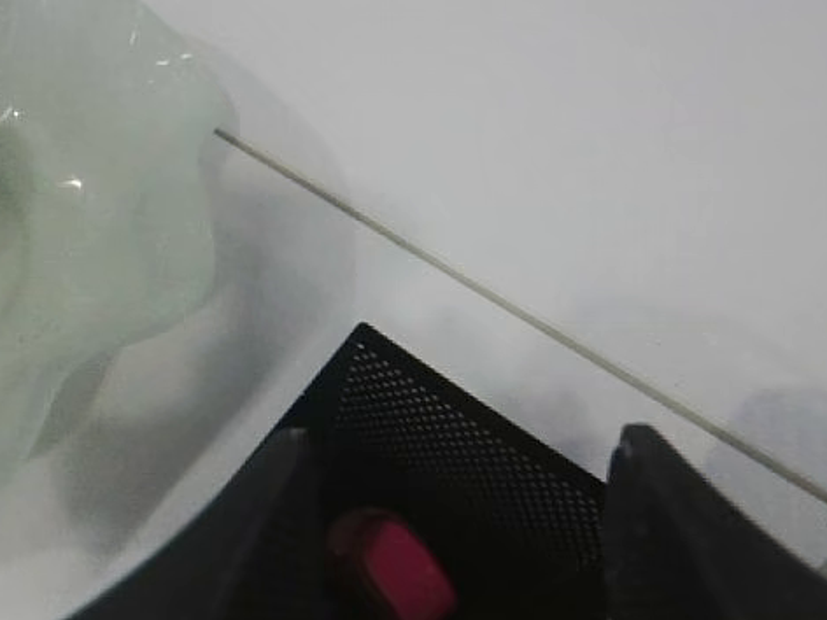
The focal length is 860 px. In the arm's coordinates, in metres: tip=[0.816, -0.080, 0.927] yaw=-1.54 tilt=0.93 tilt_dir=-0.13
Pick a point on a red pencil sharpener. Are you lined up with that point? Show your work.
Red pencil sharpener: pixel (396, 580)
Where the gripper would land, going straight down: (362, 574)
Offset right in the image ≈ 0.008 m
Offset up in the image ≈ -0.001 m
Image right, in the arm's axes = (cos(yaw), sin(yaw)) = (cos(-1.54), sin(-1.54)) = (0.031, -1.000)
Image up, in the arm's axes = (-sin(yaw), cos(yaw)) = (1.000, 0.031)
Move = offset right × image right + offset up × image up = 0.008 × (0.031, -1.000) + (-0.001) × (1.000, 0.031) = (-0.001, -0.008) m
Goal = tip + move = (0.816, -0.080) + (-0.001, -0.008) = (0.815, -0.088) m
Distance to move = √((-0.001)² + (-0.008)²) = 0.008 m
Lined up (within 0.02 m)? 0.008 < 0.02, so yes
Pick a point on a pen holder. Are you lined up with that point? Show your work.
Pen holder: pixel (500, 489)
Where the gripper would land, going straight down: (362, 574)
Offset right in the image ≈ 0.023 m
Offset up in the image ≈ 0.011 m
Image right, in the arm's axes = (cos(yaw), sin(yaw)) = (cos(-1.54), sin(-1.54)) = (0.031, -1.000)
Image up, in the arm's axes = (-sin(yaw), cos(yaw)) = (1.000, 0.031)
Move = offset right × image right + offset up × image up = 0.023 × (0.031, -1.000) + 0.011 × (1.000, 0.031) = (0.012, -0.023) m
Goal = tip + move = (0.816, -0.080) + (0.012, -0.023) = (0.828, -0.103) m
Distance to move = √(0.012² + (-0.023)²) = 0.026 m
Lined up (within 0.02 m)? 0.026 ≥ 0.02, so no
